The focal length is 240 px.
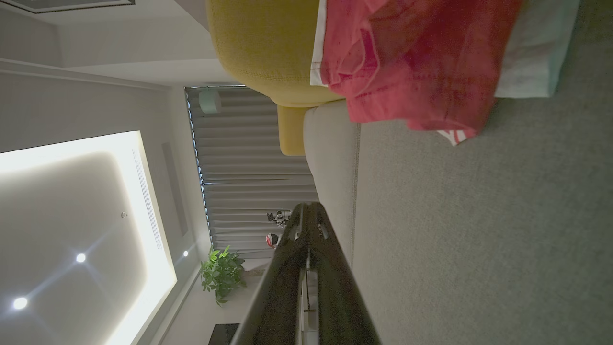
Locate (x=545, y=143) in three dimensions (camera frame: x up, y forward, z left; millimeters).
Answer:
(24, 110, -116)

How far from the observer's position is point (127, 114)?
2.69m

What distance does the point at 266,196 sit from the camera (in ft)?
13.48

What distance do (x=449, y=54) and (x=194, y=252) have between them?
4.67 m

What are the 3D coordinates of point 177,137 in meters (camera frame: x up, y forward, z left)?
(0.867, 3.724, 2.047)

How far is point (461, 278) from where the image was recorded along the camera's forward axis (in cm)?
16.8

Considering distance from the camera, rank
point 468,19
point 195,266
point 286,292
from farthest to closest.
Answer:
point 195,266 → point 468,19 → point 286,292

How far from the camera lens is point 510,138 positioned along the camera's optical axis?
12.7 cm

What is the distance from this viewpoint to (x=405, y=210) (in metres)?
0.24

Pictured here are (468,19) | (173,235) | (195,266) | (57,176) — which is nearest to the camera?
(468,19)

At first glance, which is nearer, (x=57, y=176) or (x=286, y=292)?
(x=286, y=292)

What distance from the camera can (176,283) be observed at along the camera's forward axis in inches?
138.54

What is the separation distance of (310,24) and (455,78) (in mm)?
456

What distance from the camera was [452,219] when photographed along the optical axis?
175 mm

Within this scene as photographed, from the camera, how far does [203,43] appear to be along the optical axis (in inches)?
63.74

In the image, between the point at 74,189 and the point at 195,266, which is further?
the point at 195,266

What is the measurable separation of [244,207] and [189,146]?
52.07 inches

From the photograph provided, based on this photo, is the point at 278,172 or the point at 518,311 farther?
the point at 278,172

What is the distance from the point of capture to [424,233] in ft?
0.69

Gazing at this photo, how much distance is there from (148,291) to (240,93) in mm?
2996

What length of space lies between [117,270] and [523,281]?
128.50 inches

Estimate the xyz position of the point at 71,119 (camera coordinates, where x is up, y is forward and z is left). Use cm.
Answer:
(64.1, 200.4, 208.3)

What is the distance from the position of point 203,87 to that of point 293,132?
64.49 inches
